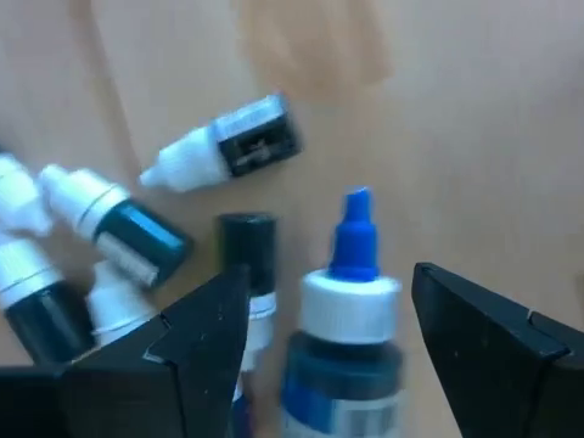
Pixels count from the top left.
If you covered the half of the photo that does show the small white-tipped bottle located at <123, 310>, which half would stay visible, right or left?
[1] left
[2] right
[2]
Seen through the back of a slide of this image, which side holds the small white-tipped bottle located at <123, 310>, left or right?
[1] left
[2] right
[2]
